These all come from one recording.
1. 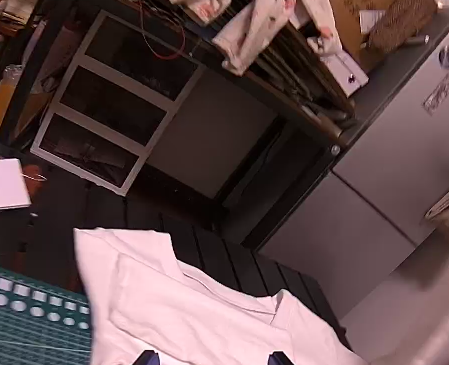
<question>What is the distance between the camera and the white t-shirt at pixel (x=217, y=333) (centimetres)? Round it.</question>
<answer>38cm</answer>
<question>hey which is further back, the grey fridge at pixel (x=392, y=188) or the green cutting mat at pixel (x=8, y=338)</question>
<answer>the grey fridge</answer>
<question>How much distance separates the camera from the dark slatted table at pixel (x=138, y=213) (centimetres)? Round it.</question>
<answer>52cm</answer>
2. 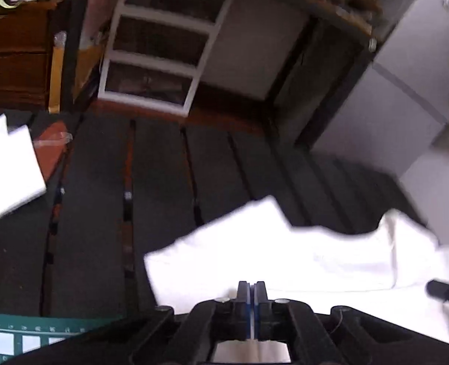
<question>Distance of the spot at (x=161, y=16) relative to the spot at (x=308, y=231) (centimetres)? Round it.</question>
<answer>107cm</answer>
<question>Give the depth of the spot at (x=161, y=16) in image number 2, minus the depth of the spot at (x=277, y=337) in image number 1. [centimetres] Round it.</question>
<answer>52cm</answer>
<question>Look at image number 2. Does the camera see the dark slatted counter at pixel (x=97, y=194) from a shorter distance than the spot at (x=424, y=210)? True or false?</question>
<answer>true</answer>
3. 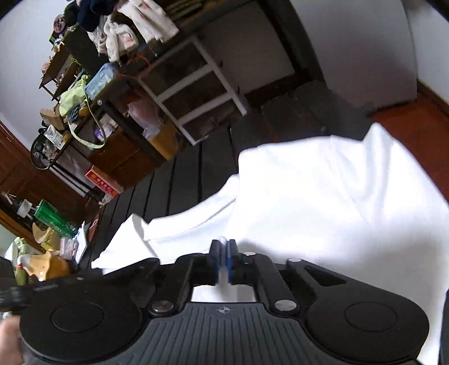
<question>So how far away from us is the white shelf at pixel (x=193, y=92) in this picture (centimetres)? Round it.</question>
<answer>113cm</answer>
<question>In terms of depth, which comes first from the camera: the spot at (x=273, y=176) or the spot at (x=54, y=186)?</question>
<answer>the spot at (x=273, y=176)</answer>
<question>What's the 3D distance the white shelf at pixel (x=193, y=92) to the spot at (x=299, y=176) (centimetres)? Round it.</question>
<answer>115cm</answer>
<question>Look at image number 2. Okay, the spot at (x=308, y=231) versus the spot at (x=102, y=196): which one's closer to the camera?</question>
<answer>the spot at (x=102, y=196)</answer>
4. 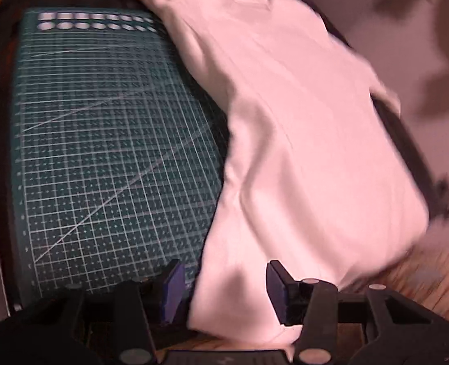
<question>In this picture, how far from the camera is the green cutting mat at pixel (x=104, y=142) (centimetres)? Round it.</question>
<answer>20cm</answer>
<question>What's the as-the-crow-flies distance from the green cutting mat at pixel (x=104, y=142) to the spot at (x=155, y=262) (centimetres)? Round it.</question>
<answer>9cm</answer>
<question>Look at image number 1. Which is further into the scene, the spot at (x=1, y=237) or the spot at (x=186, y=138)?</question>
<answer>the spot at (x=186, y=138)</answer>
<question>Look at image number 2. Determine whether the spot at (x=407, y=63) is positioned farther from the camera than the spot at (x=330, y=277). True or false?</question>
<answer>true</answer>
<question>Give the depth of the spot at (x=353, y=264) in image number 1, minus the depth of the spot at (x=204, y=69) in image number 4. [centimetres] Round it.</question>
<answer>104cm</answer>
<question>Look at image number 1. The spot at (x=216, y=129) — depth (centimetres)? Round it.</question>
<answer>163cm</answer>
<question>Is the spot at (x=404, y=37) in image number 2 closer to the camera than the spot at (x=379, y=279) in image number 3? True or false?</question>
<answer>false</answer>
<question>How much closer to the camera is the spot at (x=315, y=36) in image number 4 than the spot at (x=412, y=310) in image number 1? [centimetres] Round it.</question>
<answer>74cm</answer>
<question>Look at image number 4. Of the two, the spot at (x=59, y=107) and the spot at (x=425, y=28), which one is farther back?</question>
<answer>the spot at (x=425, y=28)</answer>
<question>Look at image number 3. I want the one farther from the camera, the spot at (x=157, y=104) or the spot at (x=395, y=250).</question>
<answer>the spot at (x=157, y=104)</answer>
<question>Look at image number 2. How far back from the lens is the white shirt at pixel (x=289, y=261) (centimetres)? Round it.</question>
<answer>21cm</answer>
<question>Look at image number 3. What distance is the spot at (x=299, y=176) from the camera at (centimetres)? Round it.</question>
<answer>18cm</answer>
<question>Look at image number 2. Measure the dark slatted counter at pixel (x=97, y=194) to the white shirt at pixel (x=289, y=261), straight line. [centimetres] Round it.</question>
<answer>17cm</answer>
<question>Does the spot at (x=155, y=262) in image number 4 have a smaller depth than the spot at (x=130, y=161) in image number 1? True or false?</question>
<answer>true</answer>
